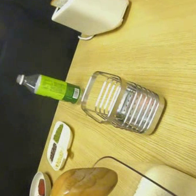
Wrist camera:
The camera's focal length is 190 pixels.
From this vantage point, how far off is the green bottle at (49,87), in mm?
The depth is 514mm.

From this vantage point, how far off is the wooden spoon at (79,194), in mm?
The depth is 85mm.

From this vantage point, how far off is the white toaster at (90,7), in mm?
The depth is 428mm.

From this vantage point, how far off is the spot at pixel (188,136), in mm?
The depth is 255mm.

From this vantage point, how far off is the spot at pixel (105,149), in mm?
The depth is 423mm.

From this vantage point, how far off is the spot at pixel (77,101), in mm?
The depth is 567mm.

